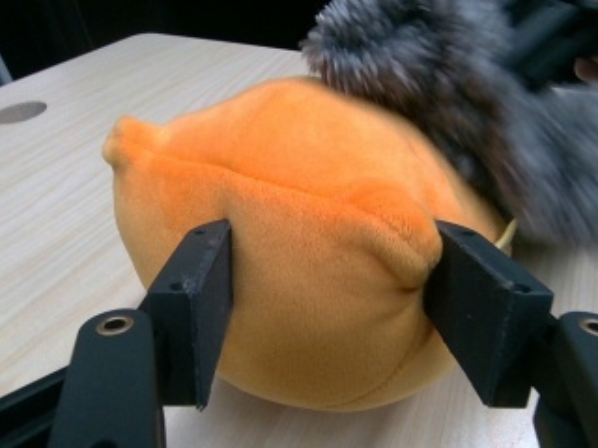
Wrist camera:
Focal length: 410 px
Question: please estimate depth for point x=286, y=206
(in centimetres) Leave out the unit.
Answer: 9.7

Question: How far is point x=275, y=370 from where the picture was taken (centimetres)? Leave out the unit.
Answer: 9.4

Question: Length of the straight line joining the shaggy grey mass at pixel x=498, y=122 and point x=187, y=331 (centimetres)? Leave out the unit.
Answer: 10.8

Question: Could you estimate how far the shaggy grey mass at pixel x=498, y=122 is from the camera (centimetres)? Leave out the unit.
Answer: 12.3

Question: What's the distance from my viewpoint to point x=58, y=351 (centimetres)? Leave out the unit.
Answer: 18.4

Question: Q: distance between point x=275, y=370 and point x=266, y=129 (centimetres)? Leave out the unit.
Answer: 6.1

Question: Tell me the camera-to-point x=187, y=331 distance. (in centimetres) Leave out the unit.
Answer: 6.9

